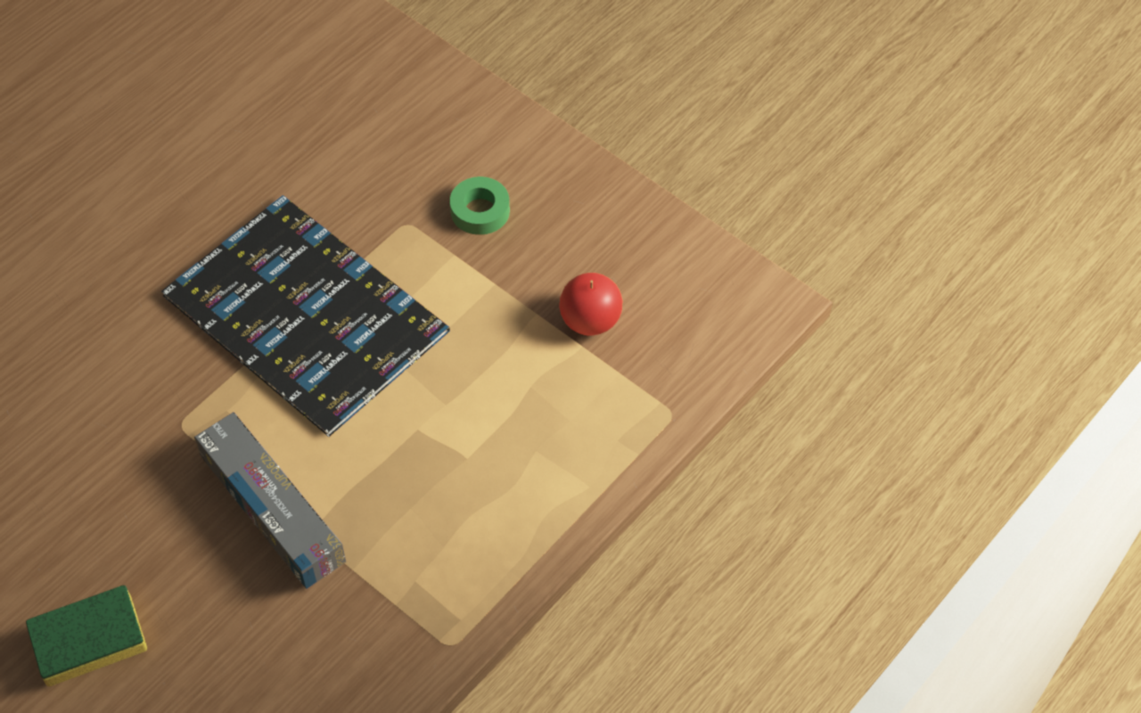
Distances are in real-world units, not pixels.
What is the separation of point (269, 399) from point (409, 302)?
169 mm

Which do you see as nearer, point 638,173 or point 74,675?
point 74,675

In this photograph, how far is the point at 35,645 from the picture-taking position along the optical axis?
5.154ft

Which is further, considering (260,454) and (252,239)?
(252,239)

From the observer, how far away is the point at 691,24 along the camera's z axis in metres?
3.140

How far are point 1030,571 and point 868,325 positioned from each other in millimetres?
1738

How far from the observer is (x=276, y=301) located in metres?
1.786

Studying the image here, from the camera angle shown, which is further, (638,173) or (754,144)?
(754,144)

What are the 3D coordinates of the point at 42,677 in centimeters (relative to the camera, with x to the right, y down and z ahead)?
(-45.6, 27.8, 155.8)

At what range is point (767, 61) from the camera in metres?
3.095

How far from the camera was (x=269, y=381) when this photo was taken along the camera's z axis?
173.6cm

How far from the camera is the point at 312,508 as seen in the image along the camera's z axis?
1.629 metres

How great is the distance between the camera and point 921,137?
300.7cm

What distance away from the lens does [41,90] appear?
6.377ft

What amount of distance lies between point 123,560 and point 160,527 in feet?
0.146

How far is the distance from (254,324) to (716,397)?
1.501ft

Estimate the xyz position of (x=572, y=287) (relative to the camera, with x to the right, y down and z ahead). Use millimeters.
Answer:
(2, -67, 1746)
